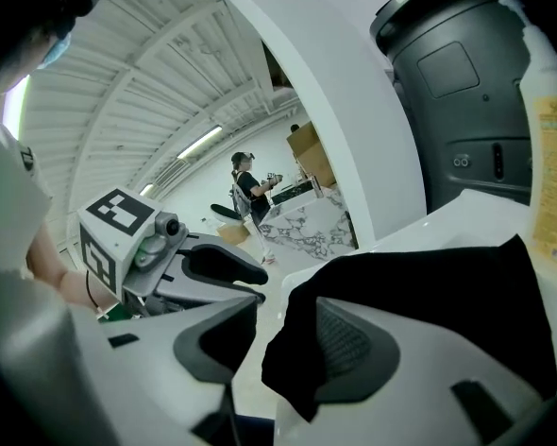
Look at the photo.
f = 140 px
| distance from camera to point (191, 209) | 3795 mm |
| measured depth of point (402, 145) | 320 mm |
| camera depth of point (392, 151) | 331 mm |
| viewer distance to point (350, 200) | 528 mm |
